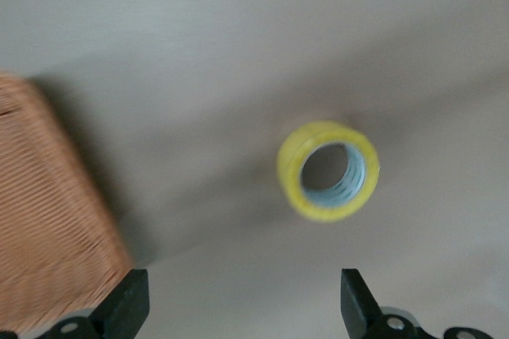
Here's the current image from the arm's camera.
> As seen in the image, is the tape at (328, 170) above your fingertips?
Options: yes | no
yes
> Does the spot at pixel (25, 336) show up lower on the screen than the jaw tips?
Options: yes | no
yes
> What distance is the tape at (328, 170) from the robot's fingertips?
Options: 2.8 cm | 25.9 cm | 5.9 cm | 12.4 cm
25.9 cm
